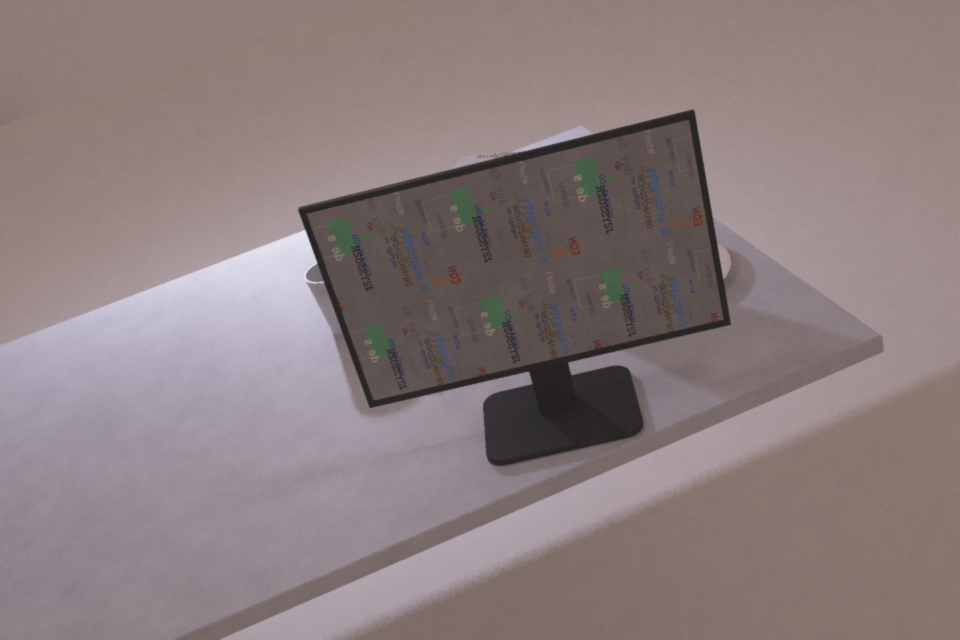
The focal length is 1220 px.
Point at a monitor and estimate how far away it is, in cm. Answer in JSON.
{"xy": [528, 279], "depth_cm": 160.5}
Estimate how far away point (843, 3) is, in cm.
460.1
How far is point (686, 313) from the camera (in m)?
1.64
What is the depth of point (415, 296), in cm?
161.2
